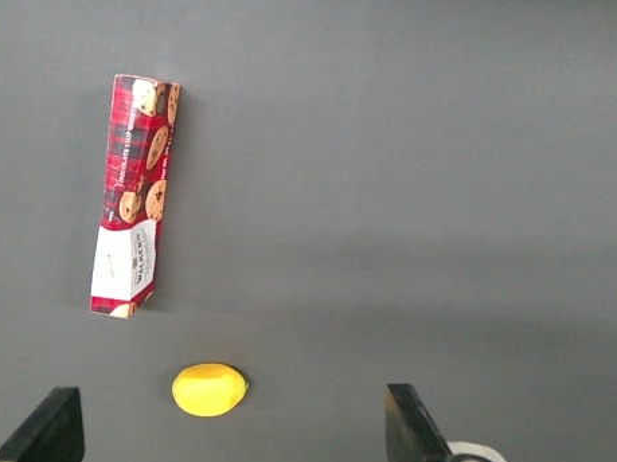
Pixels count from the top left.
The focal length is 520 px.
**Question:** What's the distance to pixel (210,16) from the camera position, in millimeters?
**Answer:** 515 mm

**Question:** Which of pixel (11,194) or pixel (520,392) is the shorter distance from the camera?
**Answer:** pixel (11,194)

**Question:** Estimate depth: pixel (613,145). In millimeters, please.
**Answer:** 584 mm

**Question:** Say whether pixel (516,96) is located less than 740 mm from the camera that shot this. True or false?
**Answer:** true

